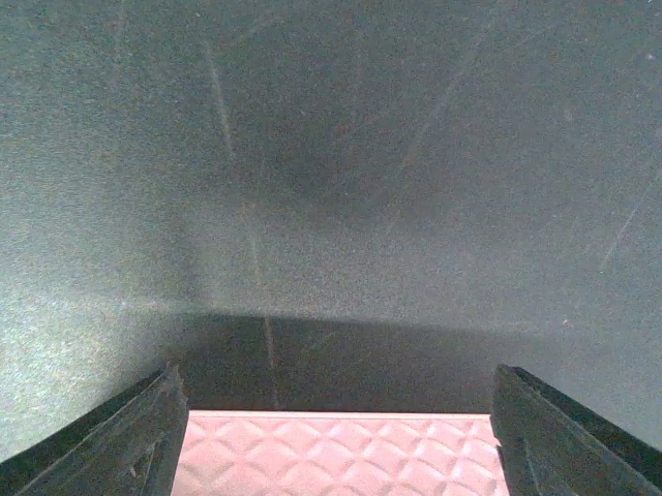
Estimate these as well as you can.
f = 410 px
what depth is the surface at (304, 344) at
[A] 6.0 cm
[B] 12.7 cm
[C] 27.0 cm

[B]

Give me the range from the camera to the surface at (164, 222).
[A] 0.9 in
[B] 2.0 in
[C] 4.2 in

[C]

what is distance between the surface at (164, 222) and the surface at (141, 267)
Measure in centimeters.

1.4 cm.

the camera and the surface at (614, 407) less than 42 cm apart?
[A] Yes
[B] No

[A]

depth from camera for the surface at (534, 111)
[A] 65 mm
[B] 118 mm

[B]

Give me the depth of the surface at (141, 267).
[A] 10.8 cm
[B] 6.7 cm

[A]

